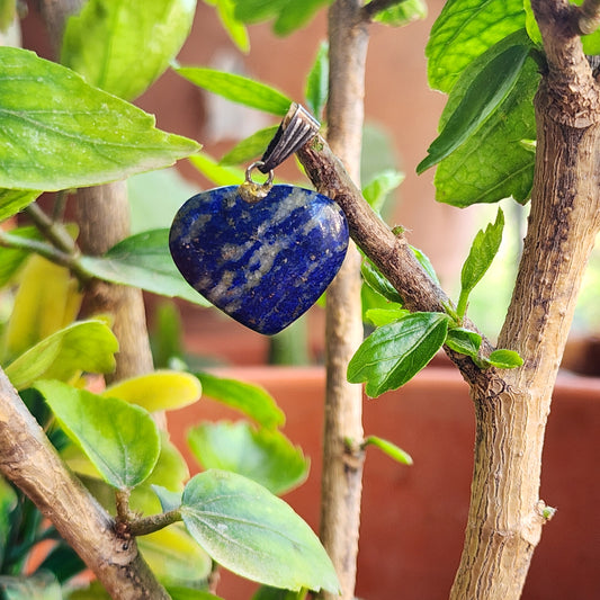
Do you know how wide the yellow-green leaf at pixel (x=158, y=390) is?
Probably around 0.7 cm.
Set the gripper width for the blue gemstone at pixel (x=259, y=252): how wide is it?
Something like 2.4 cm.
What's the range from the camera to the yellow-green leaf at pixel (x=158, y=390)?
I'd estimate 18.8 cm.
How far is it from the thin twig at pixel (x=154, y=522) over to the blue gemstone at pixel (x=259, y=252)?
My estimate is 4.3 cm.
